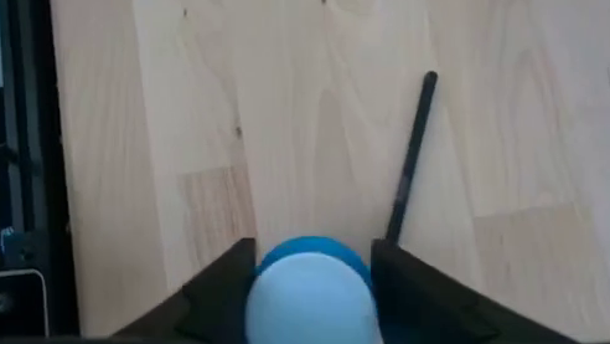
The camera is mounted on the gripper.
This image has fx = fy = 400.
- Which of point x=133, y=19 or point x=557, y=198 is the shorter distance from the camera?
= point x=557, y=198
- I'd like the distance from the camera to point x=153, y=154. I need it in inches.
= 8
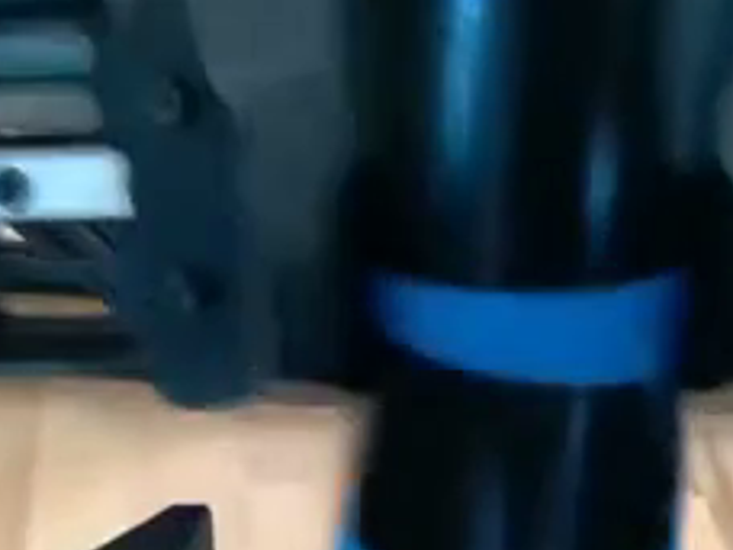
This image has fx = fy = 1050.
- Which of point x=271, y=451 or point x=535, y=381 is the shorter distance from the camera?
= point x=535, y=381
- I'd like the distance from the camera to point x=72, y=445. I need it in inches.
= 18
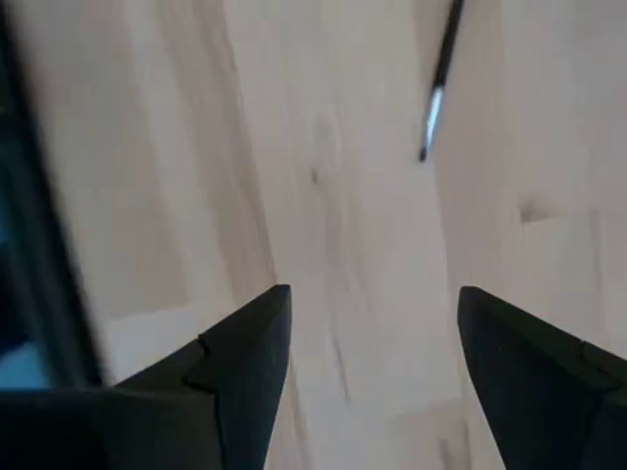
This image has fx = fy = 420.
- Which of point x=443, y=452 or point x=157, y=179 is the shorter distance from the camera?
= point x=157, y=179
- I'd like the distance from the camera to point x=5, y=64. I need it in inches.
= 7
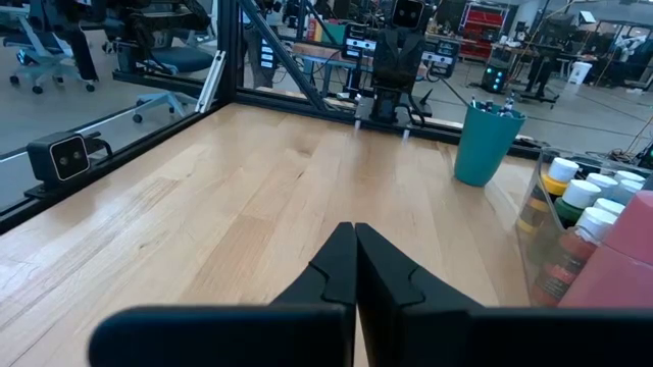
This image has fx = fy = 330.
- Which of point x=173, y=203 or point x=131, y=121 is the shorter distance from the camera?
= point x=173, y=203
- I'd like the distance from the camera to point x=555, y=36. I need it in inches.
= 201
